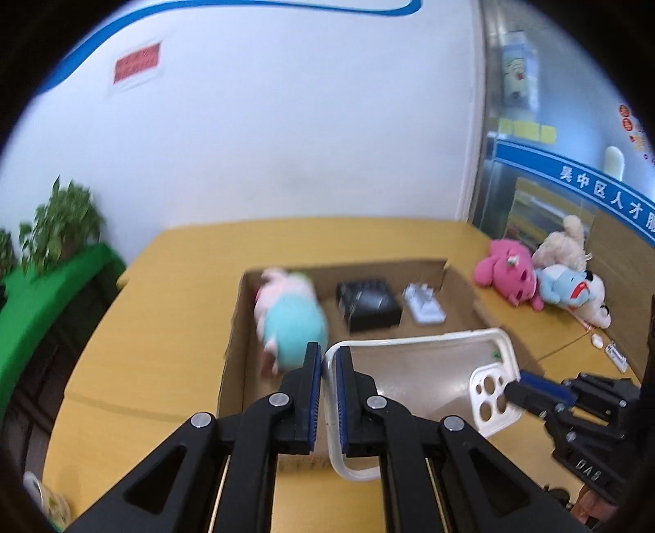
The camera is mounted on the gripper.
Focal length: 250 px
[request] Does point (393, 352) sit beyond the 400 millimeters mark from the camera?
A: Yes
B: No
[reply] B
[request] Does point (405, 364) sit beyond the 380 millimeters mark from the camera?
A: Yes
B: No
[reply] B
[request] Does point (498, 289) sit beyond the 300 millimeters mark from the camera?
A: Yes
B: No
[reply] A
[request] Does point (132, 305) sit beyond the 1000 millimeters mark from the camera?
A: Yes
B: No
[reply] B
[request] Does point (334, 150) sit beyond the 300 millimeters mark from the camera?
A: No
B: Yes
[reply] B
